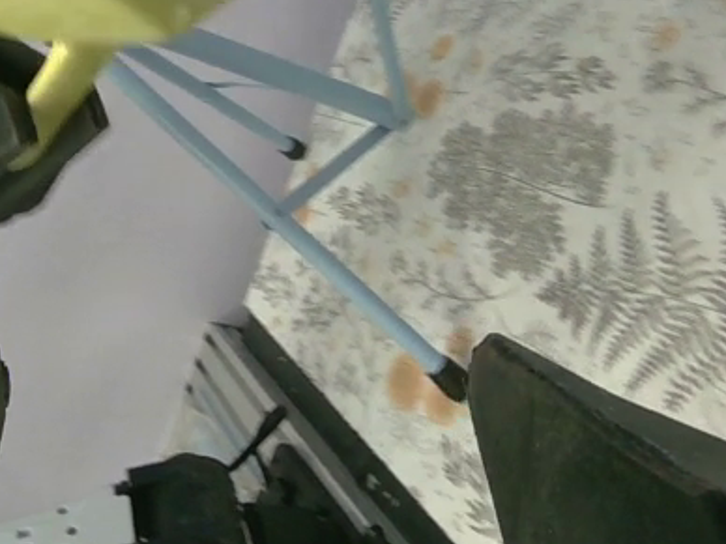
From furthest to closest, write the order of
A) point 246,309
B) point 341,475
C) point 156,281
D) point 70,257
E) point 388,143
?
point 246,309, point 156,281, point 70,257, point 388,143, point 341,475

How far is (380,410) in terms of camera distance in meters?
0.567

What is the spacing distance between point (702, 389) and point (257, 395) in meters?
0.408

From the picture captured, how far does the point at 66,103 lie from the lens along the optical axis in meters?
0.172

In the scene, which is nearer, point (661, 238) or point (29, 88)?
point (29, 88)

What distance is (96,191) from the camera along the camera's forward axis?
0.705 metres

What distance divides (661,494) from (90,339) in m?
0.739

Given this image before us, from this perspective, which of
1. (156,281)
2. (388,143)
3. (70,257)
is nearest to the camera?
(388,143)

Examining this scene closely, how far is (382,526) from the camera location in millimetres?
537

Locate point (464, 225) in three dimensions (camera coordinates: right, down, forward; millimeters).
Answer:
(63, -30, 537)

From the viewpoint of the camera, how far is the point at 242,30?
2.357 ft

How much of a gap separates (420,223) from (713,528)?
49.9 cm

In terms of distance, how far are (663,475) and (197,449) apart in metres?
0.739

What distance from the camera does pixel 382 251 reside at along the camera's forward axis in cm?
60.4

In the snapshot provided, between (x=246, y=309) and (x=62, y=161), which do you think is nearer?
(x=62, y=161)

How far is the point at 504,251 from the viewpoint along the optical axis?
0.502 metres

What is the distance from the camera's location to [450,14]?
59.9 cm

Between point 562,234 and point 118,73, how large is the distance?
260 mm

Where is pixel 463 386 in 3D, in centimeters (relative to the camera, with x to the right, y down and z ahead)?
(5.6, 6.7, 49.0)

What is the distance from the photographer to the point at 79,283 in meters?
0.733

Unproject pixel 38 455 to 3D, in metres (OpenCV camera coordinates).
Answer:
(-0.326, 0.185, 0.777)

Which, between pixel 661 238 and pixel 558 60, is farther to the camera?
pixel 558 60

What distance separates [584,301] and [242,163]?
1.324ft
